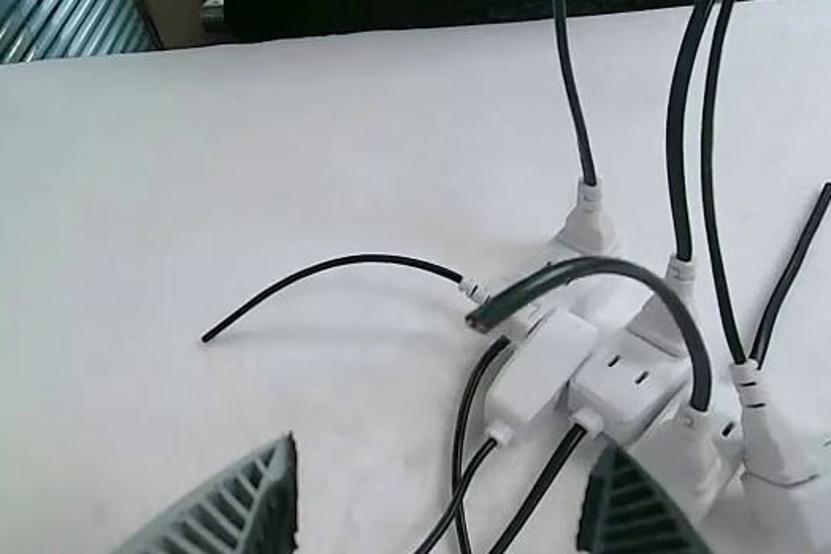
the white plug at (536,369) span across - 1.9 cm
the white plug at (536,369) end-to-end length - 5.3 cm
